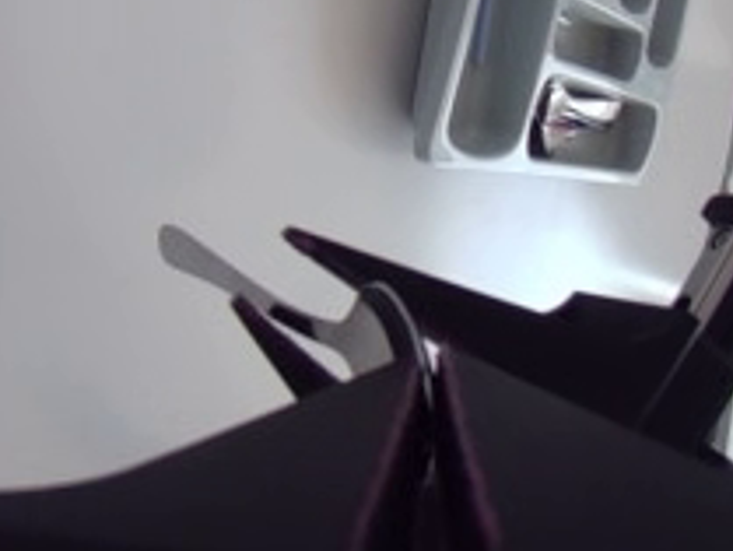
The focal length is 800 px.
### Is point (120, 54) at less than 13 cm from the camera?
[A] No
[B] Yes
A

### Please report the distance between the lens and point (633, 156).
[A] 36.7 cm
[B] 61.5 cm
B

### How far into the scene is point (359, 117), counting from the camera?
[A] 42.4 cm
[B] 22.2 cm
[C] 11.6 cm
A

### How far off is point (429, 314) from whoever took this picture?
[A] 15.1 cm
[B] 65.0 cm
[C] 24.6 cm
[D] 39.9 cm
A

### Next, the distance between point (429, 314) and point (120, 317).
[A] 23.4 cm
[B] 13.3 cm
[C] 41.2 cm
A

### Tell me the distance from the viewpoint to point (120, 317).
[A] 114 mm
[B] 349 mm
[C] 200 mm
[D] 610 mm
B

